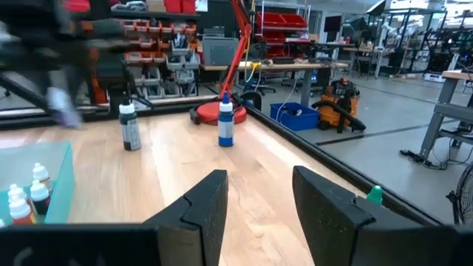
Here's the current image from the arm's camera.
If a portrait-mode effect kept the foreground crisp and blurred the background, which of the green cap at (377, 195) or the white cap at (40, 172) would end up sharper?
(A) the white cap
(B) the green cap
B
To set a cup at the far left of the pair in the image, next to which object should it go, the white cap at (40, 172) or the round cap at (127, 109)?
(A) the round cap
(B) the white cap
B
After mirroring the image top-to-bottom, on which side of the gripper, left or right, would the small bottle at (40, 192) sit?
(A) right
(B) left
B
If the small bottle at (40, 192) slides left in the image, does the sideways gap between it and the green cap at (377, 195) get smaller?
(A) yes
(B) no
B
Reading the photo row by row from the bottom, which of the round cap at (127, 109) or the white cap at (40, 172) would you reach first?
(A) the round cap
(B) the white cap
B
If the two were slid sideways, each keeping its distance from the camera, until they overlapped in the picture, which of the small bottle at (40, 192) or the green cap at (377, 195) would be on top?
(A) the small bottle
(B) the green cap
B
